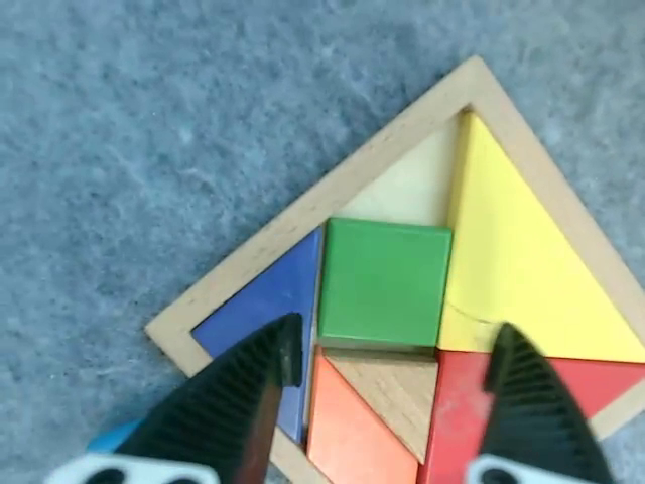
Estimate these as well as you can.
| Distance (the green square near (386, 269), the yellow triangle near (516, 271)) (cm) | 3.8 |
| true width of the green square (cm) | 3.6 |
